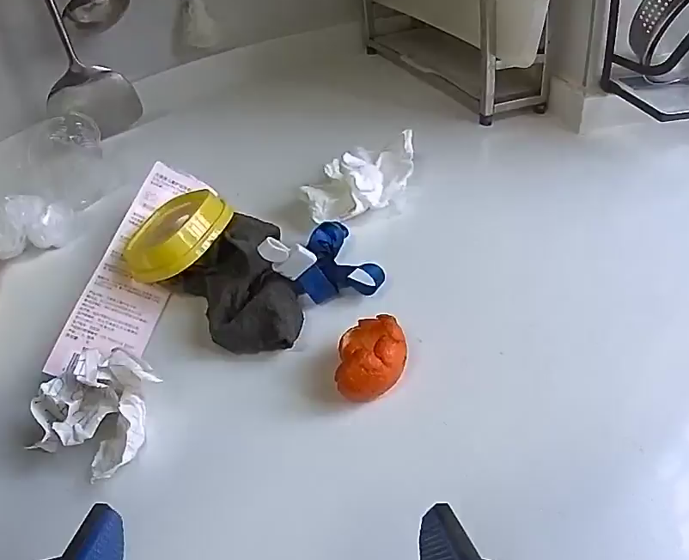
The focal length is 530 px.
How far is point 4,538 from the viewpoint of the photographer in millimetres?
222

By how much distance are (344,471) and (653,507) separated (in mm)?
164

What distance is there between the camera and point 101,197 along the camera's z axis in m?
0.44

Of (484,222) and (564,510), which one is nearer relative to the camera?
(564,510)

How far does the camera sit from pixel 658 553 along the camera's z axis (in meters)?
0.20

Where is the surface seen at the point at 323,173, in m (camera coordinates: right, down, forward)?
(-0.015, -0.088, 0.425)

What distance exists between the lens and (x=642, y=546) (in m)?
0.20

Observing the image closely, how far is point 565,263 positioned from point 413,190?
12.7 cm

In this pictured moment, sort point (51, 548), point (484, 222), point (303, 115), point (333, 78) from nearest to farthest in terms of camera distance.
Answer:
1. point (51, 548)
2. point (484, 222)
3. point (303, 115)
4. point (333, 78)

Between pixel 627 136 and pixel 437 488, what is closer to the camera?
pixel 437 488

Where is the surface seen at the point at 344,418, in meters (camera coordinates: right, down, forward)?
(0.000, 0.071, 0.267)

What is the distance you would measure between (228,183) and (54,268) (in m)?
0.16

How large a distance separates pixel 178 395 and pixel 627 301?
0.29m

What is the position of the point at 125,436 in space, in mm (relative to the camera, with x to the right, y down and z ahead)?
(-110, 77, 240)

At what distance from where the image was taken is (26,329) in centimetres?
33.4

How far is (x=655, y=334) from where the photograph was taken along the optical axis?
0.29 meters

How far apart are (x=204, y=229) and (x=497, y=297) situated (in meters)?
0.18

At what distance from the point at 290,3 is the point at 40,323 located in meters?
0.44

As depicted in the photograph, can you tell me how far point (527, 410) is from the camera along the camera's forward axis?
0.26 meters

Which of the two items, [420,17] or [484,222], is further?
[420,17]

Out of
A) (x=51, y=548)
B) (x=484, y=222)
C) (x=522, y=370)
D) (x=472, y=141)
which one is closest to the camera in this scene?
(x=51, y=548)

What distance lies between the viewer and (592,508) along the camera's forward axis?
223 millimetres

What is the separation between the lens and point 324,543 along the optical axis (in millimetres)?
220
